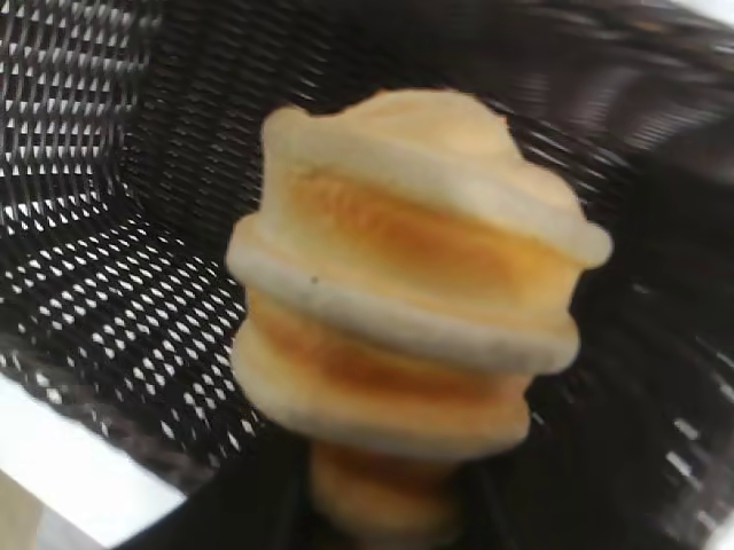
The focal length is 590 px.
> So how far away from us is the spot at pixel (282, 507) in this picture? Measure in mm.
Around 72 millimeters
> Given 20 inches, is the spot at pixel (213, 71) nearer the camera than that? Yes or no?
Yes
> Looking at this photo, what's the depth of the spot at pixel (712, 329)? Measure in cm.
Around 19.9 centimeters
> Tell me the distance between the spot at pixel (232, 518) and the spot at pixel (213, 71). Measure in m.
Around 0.187 meters
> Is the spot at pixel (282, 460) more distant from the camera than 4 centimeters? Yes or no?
Yes
